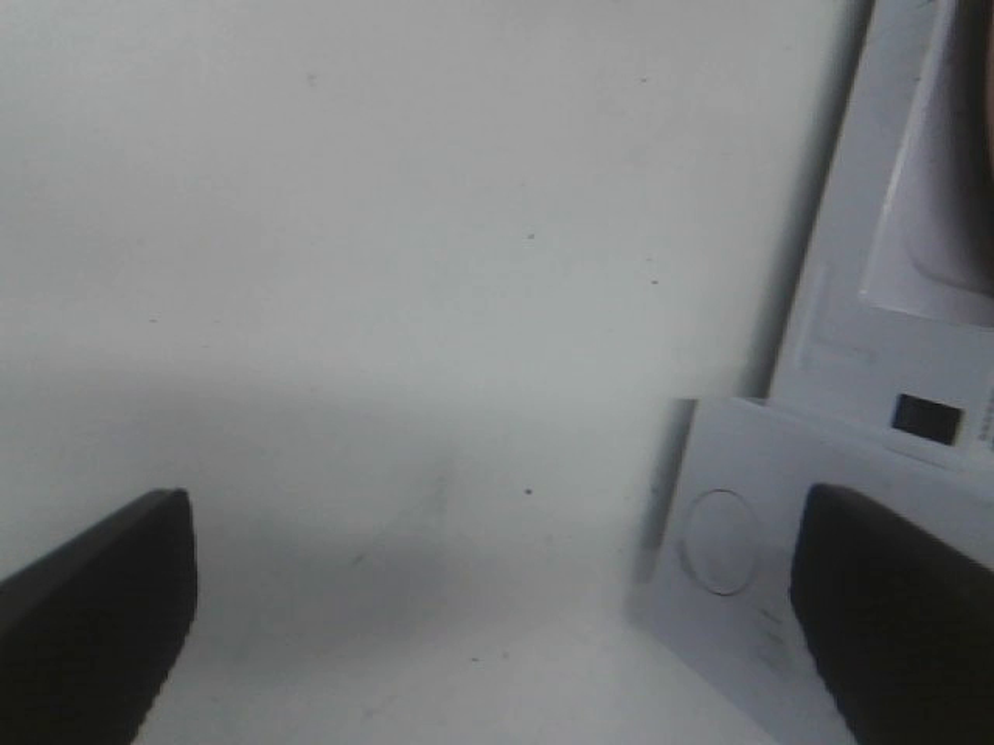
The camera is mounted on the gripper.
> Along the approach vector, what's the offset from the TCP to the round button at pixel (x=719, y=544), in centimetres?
about 12.8 cm
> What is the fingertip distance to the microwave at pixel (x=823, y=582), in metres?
about 0.048 m
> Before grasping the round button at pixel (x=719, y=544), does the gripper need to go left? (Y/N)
N
